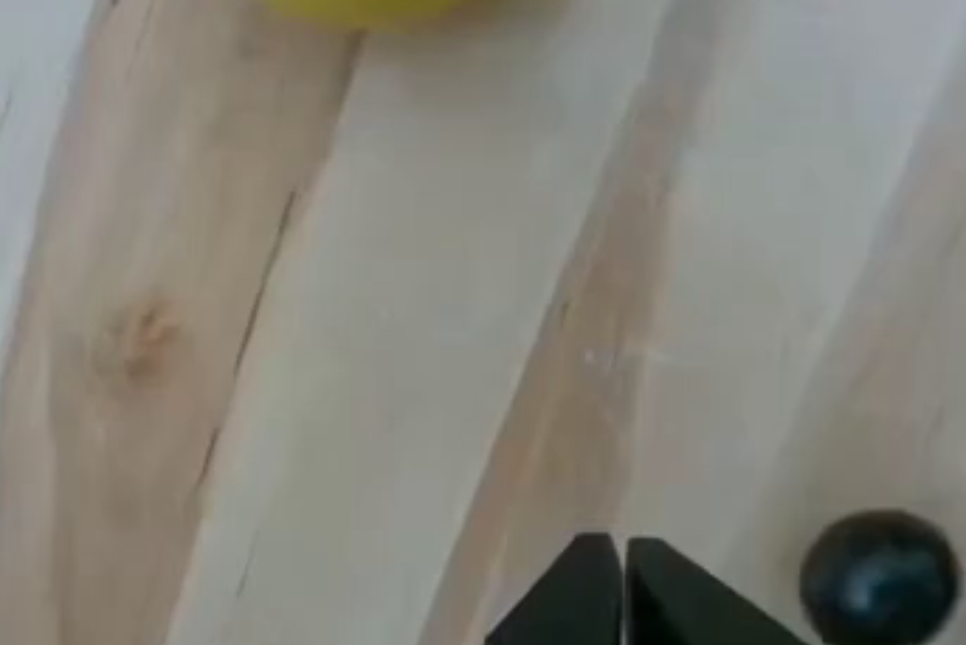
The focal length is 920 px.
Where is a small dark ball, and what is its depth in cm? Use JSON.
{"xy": [882, 573], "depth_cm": 16.6}
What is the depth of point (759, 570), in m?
0.180
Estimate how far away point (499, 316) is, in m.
0.168
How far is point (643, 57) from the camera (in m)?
0.160
